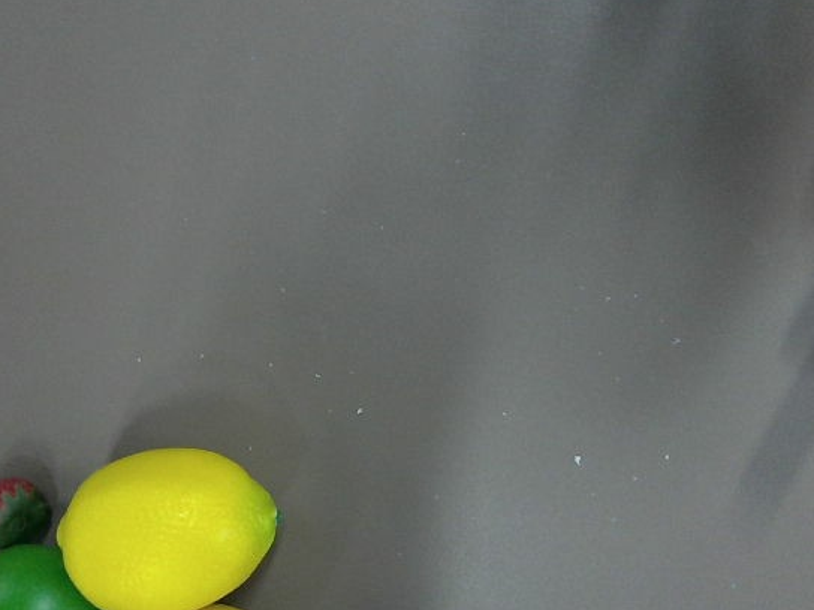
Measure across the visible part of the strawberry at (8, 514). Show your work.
Actual size ≈ 3.0 cm
Edges: (2, 478), (13, 545)
Size in the image = sqrt((13 - 2)^2 + (545 - 478)^2) = 68 px
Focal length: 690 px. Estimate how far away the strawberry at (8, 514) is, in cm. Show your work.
Distance = focal length * actual size / size in the image = 690 * 3.0 / 68 = 30.4 cm
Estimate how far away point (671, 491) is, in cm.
29.6
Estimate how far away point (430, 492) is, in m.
0.31
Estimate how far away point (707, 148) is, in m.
0.29
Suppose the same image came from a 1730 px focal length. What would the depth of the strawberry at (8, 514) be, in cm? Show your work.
Distance = focal length * actual size / size in the image = 1730 * 3.0 / 68 = 76.3 cm
